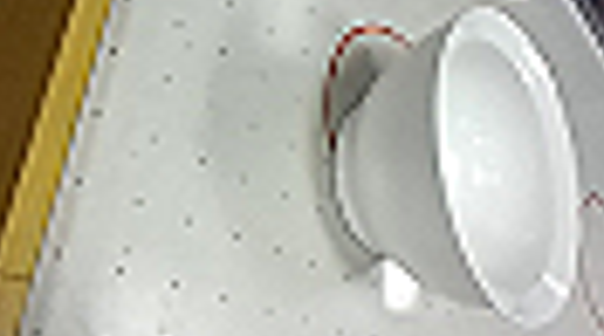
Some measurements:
Compute the norm of the vector from the surface at [106, 51] to the surface at [545, 161]. Give it in inches. Reply in plain English.
Straight line: 9.9 inches.
How much further from the camera does the surface at [593, 229] appear to be than the surface at [298, 3] (inches)? Reply in plain English.
Around 10.7 inches, I think.
Depth reading at the surface at [545, 161] (inches)? Reply in plain English.
14.2 inches or so.
Is it the case that the surface at [504, 209] is closer to the camera than the surface at [106, 51]? True or false?
false
What's the length of the vector from the surface at [593, 229] to the surface at [298, 3] (inches)? Reply in plain English.
About 16.0 inches.
Estimate the camera's range to the surface at [229, 147]. Give it in inches. Reply in plain English.
Around 10.8 inches.
distance camera the surface at [284, 195]
Give it in inches. Reply in plain English.
It's about 11.7 inches away.
